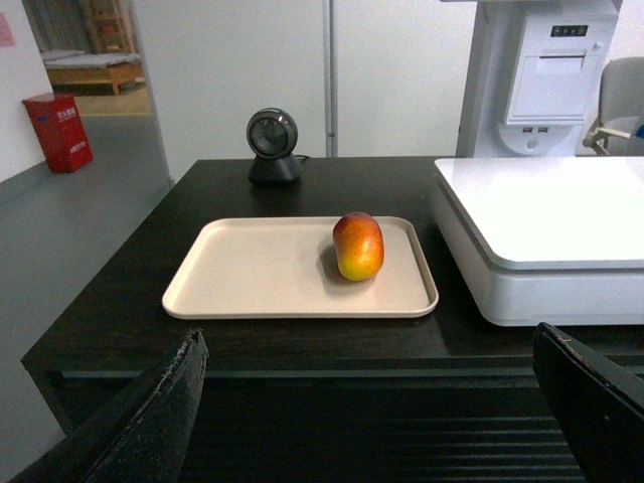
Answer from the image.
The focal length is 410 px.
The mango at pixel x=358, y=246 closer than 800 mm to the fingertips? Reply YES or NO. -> YES.
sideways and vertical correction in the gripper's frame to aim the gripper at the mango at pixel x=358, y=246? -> 23 mm to the right, 161 mm down.
